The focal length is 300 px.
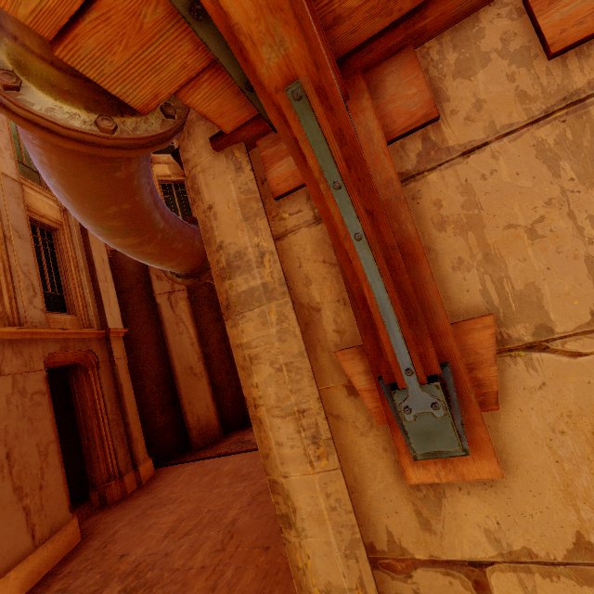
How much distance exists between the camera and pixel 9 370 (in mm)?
5883

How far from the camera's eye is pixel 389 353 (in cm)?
101

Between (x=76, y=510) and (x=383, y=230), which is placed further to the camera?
(x=76, y=510)

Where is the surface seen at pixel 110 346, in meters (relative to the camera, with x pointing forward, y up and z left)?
(9.05, -1.51, 5.67)

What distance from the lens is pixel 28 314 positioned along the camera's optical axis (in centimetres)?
667

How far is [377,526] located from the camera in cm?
118

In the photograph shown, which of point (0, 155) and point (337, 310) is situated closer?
point (337, 310)

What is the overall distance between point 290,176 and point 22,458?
302 inches

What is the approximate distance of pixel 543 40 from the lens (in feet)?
3.10

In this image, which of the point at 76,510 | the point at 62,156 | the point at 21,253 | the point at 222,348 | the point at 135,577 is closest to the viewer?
the point at 62,156

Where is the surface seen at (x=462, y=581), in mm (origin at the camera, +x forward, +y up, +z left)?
(1062, -1017, -592)

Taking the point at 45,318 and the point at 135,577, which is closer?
the point at 135,577

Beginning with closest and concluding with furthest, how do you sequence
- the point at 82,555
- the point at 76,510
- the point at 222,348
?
the point at 82,555 < the point at 76,510 < the point at 222,348

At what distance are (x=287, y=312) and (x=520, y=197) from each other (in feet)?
2.99

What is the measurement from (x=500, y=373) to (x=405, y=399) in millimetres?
341

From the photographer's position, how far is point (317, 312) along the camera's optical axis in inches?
50.3

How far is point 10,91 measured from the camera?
874mm

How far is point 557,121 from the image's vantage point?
947 mm

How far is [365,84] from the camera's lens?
1.12 meters

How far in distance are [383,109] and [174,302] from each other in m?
11.4

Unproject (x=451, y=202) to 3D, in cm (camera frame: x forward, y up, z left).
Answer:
(107, 34, -56)

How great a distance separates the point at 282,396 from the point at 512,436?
0.82m

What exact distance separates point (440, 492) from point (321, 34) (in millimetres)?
1561
